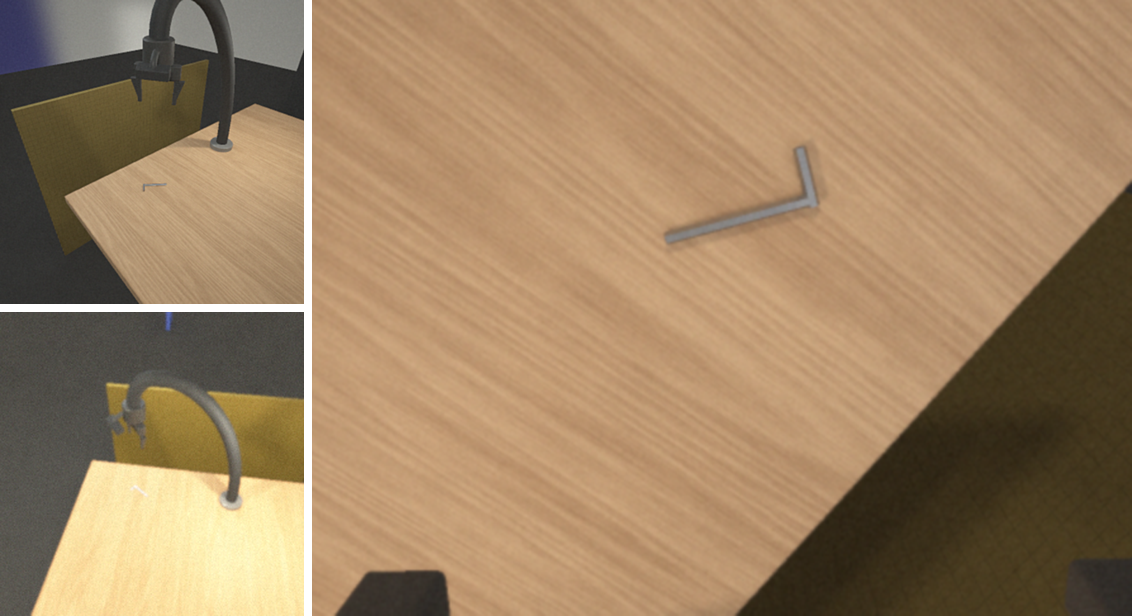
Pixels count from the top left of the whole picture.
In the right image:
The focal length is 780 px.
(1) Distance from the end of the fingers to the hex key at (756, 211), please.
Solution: About 0.291 metres
